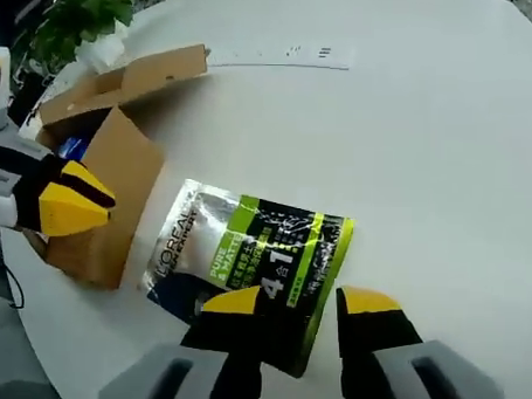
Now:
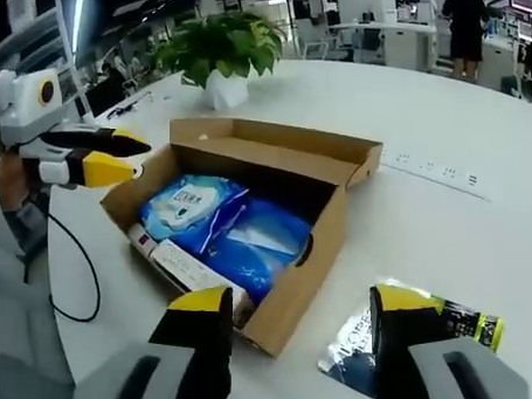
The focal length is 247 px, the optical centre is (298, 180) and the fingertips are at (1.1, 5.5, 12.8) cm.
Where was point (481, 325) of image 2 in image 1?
[316, 232]
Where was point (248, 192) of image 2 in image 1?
[81, 141]
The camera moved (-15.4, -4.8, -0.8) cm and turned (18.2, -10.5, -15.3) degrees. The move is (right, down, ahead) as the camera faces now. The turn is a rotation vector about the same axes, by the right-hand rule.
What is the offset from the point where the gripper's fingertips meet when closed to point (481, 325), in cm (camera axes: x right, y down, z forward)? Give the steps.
Match in image 1: (316, 232)
Lens distortion: too large to triangulate
Depth by eye ≈ 16.0 cm
Right of the camera ≈ 18.0 cm
Down from the camera ≈ 14.3 cm
Offset = (right, down, depth) − fingertips = (18.0, 14.3, 16.0) − (1.1, 5.5, 12.8) = (16.9, 8.8, 3.2) cm
Would closing now pinch that exact spot? no
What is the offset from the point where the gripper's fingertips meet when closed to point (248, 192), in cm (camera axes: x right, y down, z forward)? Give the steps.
Match in image 1: (81, 141)
Lens distortion: too large to triangulate
Depth by eye ≈ 28.1 cm
Right of the camera = (x − centre x) × depth / focal length = (248 − 298) × 28.1 / 247 = -5.7 cm
Down from the camera = (y − centre y) × depth / focal length = (192 − 180) × 28.1 / 247 = 1.4 cm
Offset = (right, down, depth) − fingertips = (-5.7, 1.4, 28.1) − (1.1, 5.5, 12.8) = (-6.8, -4.1, 15.3) cm
Would closing now pinch that exact spot? no
